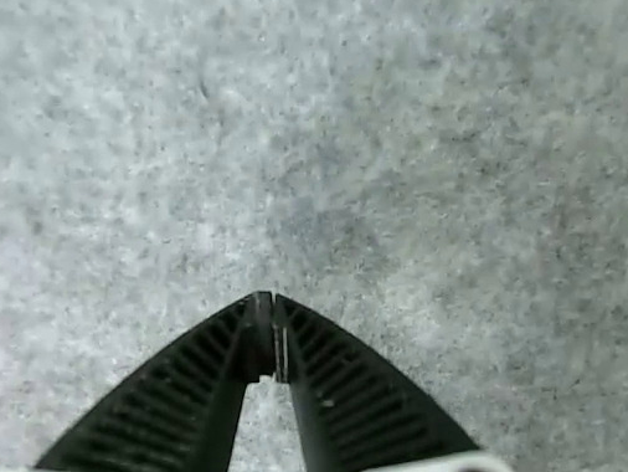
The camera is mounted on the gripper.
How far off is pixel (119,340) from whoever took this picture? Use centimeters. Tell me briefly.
13.9 centimetres or so.

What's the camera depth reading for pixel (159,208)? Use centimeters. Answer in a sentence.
That's 12.9 centimetres.

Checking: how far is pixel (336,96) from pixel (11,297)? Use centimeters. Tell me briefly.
~9.1 centimetres

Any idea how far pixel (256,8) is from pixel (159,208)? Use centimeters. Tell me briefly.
Around 4.9 centimetres.

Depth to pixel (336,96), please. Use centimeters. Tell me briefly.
Around 12.2 centimetres.

